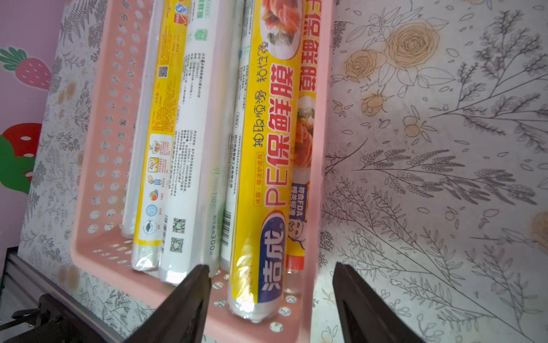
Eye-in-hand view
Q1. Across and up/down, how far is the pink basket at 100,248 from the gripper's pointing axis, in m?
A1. left 0.191m / down 0.081m

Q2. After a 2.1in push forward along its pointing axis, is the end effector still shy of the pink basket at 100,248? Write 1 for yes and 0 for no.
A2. 1

